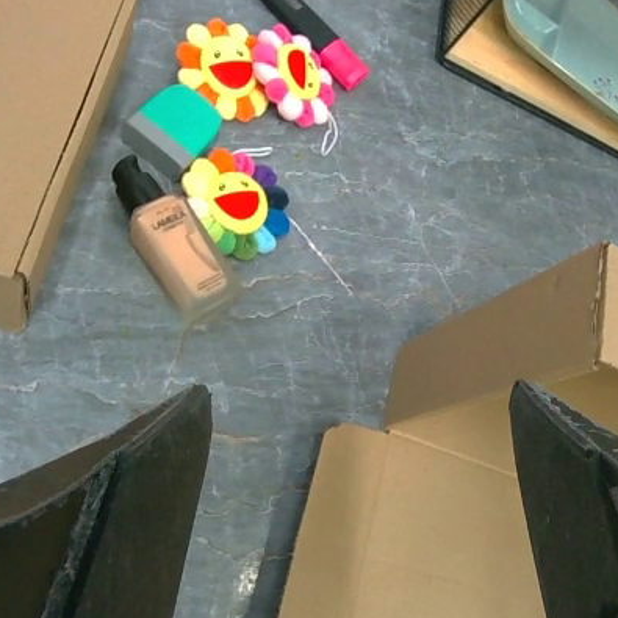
<question>If this image were displayed normally, would the foundation bottle at x=172, y=243 show up on the left or right half?</question>
<answer>left</answer>
<question>Where should a text box go to avoid covering the foundation bottle at x=172, y=243, left or right?</question>
<answer>right</answer>
